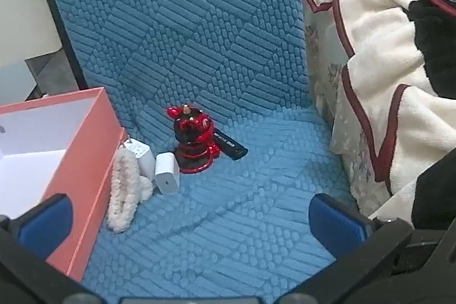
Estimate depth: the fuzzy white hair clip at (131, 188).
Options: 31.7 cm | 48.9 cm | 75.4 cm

48.9 cm

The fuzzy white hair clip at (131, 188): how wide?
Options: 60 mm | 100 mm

60 mm

